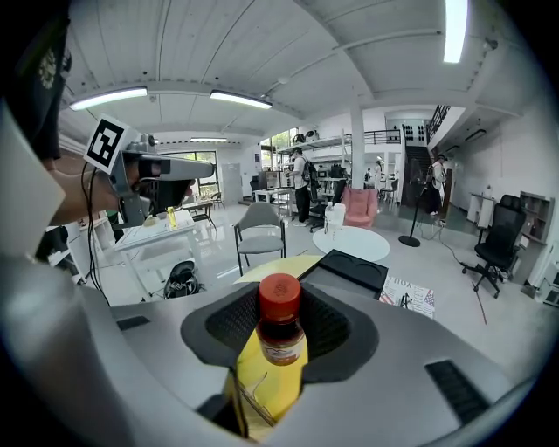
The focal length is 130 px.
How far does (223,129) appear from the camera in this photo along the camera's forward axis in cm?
353.5

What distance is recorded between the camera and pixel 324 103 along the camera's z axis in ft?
8.159

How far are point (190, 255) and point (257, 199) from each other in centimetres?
265.6

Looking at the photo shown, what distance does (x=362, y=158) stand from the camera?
241.1 cm

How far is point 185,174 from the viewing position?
165 mm

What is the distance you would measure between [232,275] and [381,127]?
9212 mm

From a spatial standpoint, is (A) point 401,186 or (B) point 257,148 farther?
(B) point 257,148

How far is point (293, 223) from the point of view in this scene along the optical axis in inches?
122.66

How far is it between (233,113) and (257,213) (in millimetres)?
3239

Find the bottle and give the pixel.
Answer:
[280,330]

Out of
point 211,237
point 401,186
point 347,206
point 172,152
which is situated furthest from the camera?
point 172,152

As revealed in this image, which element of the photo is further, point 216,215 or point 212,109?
point 216,215

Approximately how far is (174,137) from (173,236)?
5.214m

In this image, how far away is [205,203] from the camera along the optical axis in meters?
2.563

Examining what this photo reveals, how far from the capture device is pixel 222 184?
217.20 inches

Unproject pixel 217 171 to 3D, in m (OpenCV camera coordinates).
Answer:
(-2.771, -2.148, 5.392)

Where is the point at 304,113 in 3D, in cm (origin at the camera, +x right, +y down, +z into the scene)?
(67.0, -297.1, 307.3)

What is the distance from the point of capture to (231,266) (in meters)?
1.789
